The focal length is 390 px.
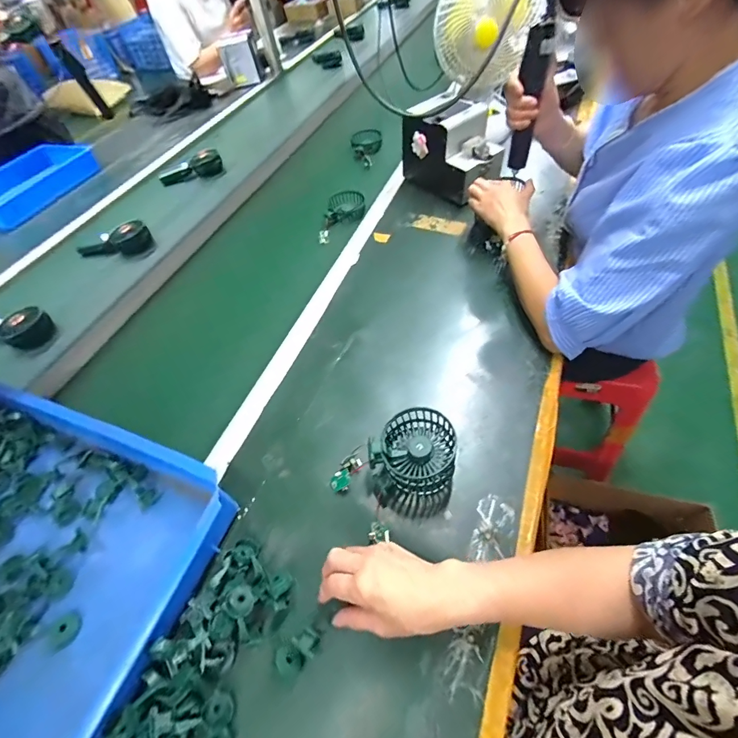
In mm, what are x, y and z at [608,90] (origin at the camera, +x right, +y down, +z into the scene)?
(346, -402, 556)

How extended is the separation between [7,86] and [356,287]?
1339mm

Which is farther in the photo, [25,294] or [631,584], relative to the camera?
[25,294]

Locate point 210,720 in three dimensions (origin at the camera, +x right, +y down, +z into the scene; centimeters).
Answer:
(-15.3, 33.9, 37.2)

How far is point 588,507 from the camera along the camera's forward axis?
3.303 ft

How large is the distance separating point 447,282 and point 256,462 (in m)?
0.47

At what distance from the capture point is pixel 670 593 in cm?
30.5

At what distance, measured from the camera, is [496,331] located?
636mm

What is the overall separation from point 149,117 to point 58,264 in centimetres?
77.8

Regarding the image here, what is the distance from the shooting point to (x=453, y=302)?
2.305 ft

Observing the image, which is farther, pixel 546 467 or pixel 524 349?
pixel 524 349

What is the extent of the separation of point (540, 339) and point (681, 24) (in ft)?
1.24

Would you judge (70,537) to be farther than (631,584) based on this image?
Yes

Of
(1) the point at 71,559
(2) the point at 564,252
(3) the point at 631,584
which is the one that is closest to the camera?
(3) the point at 631,584

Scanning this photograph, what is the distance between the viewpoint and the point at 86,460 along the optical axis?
1.754 feet

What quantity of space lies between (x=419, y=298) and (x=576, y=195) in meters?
0.32

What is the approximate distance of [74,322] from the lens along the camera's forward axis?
844mm

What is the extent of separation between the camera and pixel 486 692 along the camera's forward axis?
1.225 feet

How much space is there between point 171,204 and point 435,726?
3.870 feet

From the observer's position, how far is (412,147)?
0.82m

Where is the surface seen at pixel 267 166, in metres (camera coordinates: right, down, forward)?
(-0.284, -0.568, 1.081)

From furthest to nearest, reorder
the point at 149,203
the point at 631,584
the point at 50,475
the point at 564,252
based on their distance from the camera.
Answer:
the point at 149,203 → the point at 564,252 → the point at 50,475 → the point at 631,584

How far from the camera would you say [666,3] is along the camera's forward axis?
15.96 inches
